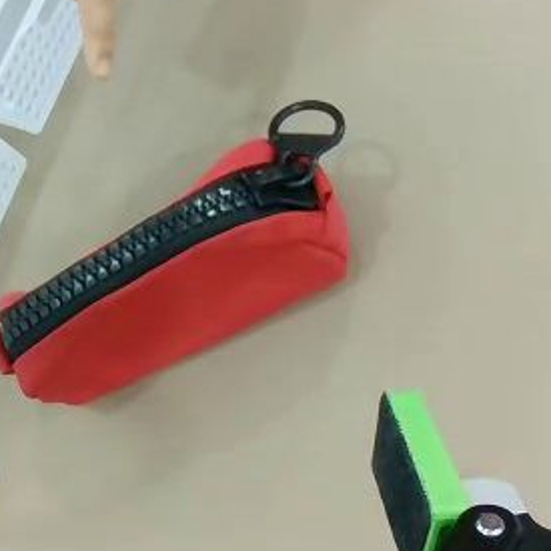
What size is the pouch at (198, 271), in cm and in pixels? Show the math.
True span ≈ 20.4 cm
Edges: (23, 390), (330, 182)
Span in the image = sqrt((330 - 23)^2 + (390 - 182)^2) = 371 px
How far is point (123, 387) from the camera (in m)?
0.454
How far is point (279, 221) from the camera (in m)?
0.354
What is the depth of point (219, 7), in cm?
51.4
